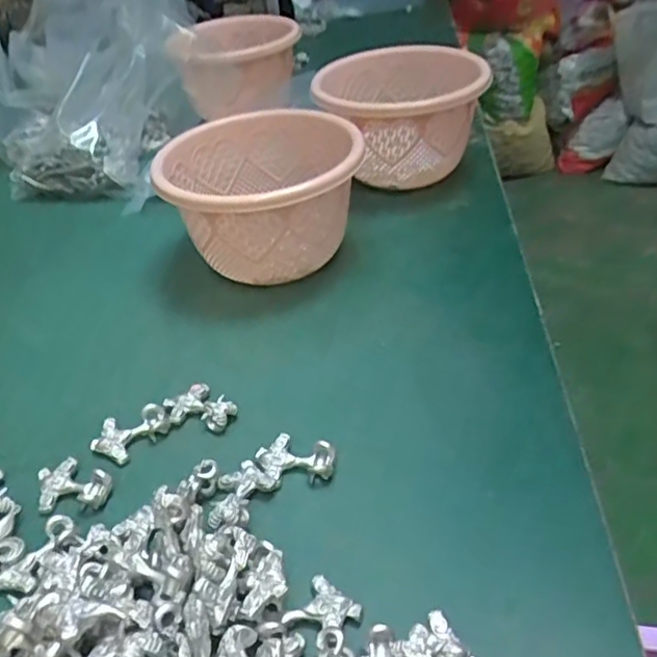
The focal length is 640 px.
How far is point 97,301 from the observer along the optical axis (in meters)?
0.477

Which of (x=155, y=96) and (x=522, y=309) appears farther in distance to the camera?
(x=155, y=96)

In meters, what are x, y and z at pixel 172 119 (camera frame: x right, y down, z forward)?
(-0.170, -0.228, 0.692)

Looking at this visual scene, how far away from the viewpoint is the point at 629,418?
1.283 metres

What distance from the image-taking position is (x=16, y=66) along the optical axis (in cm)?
65.9

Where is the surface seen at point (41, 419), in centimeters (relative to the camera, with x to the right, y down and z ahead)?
(-17.2, 5.4, 38.0)

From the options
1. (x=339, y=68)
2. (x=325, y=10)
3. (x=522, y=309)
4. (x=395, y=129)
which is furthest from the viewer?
(x=325, y=10)

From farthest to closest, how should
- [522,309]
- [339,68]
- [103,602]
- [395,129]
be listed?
[339,68] > [395,129] > [522,309] > [103,602]

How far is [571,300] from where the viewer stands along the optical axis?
173.3 centimetres

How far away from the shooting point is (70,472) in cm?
33.9

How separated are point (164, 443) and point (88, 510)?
0.054 m

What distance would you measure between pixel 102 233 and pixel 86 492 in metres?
0.298

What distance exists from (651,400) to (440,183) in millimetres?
992

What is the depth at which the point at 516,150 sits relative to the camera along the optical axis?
2.456m

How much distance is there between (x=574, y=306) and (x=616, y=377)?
35.1 centimetres

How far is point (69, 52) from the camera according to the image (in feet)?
2.280

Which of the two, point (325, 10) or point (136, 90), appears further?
point (325, 10)

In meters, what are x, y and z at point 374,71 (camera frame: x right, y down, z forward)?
(0.044, -0.243, 0.601)

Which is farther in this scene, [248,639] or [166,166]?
[166,166]

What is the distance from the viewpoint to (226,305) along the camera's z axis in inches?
17.58

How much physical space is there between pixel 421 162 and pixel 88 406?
34.7 centimetres

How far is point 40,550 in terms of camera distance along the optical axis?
303mm

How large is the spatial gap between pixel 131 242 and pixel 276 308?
17.4cm
